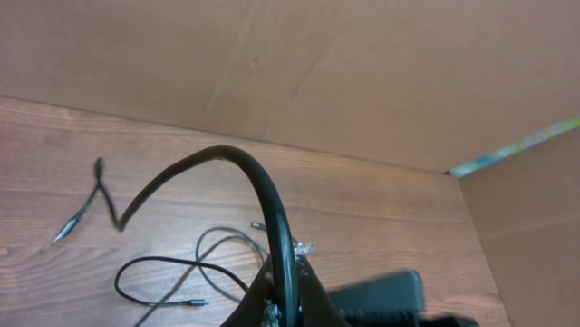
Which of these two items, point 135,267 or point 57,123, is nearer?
point 135,267

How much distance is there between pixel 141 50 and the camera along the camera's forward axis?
1.487 ft

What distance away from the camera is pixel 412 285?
0.141 m

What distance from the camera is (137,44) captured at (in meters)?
0.443

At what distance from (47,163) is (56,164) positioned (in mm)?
12

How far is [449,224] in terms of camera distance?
90.0cm

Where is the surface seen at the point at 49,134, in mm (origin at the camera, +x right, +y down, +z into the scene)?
(-424, -51, 511)

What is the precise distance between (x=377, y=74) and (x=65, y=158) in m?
0.575

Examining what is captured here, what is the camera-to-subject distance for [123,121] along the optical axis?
581 millimetres

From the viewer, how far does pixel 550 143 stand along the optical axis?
805 mm

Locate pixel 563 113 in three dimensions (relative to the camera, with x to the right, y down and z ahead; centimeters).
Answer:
(66.4, -12.4, 71.1)

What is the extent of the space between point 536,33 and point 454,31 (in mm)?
147

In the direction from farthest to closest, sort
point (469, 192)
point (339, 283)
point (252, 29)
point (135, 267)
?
point (469, 192) → point (339, 283) → point (135, 267) → point (252, 29)

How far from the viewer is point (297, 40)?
1.516 ft

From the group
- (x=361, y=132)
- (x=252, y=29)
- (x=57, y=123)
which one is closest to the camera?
(x=252, y=29)

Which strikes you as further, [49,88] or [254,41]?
[49,88]

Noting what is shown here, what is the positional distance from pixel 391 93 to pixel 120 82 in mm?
507

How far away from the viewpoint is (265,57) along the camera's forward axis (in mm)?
487

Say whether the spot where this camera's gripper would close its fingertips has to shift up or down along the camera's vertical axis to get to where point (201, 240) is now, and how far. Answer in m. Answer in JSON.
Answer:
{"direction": "down", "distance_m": 0.108}

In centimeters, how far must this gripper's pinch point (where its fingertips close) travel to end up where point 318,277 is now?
57.1

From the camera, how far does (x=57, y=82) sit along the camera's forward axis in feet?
1.614

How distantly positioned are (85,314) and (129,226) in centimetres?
13.9

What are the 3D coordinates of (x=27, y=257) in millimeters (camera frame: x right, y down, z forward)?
(-387, 137, 428)

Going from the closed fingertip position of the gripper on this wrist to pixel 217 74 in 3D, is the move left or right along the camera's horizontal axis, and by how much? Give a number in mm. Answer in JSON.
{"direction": "left", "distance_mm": 126}

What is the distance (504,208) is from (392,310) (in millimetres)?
967

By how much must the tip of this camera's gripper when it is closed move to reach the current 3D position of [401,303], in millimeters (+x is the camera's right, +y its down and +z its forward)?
(54, 33, 44)

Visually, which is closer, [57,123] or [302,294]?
[302,294]
